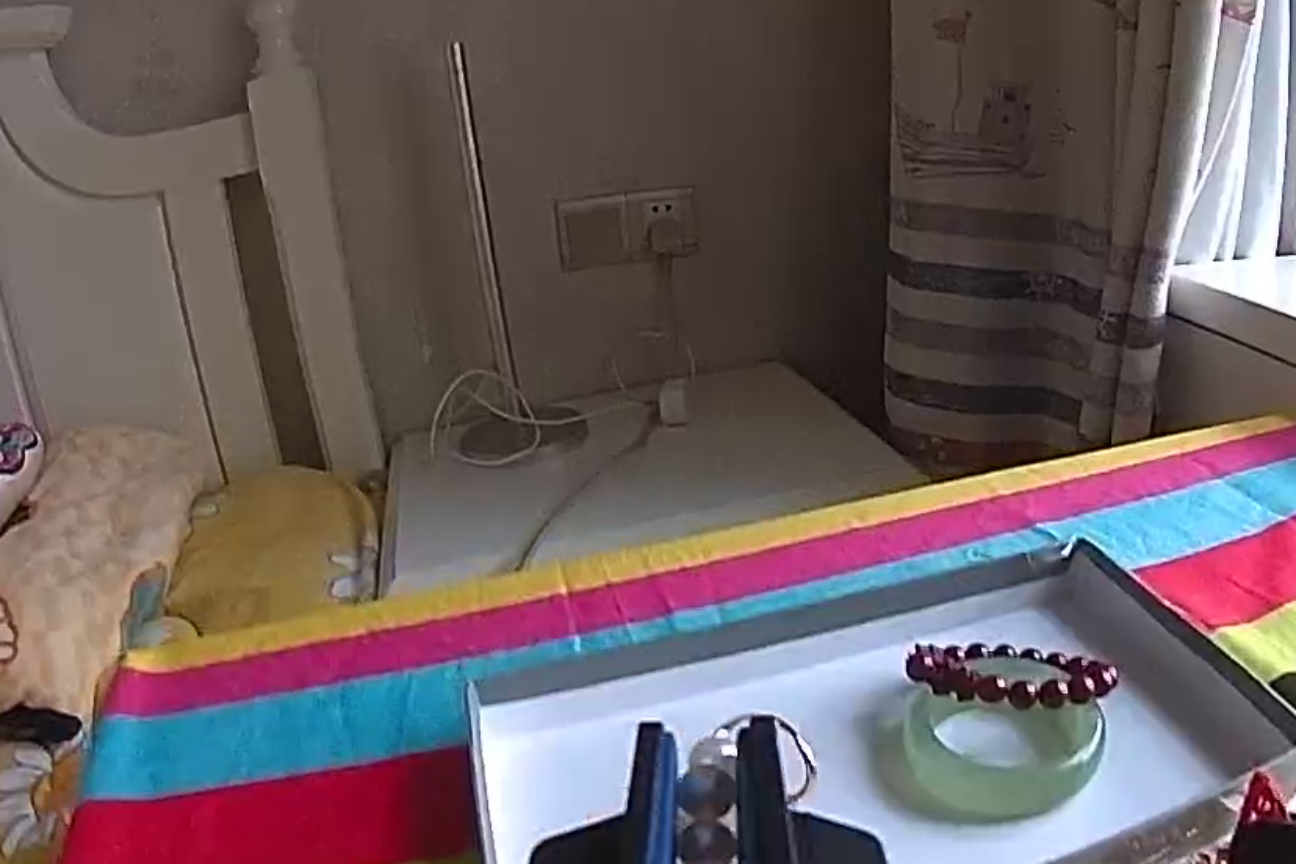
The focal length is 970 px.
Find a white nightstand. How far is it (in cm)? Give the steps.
Pixel: (758, 443)
Endpoints: (385, 516), (856, 422)
Size in pixels = √((856 - 385)² + (516 - 422)²) = 480 px
True size ≈ 52.3 cm
Distance = focal length × true size / size in pixels = 970 × 52.3 / 480 = 105.7 cm
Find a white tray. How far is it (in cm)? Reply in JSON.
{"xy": [1193, 727], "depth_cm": 35.7}
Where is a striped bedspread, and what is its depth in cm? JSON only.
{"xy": [280, 803], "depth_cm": 37.0}
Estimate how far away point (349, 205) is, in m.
1.058
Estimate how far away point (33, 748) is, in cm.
67.0
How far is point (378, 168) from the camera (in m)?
1.050
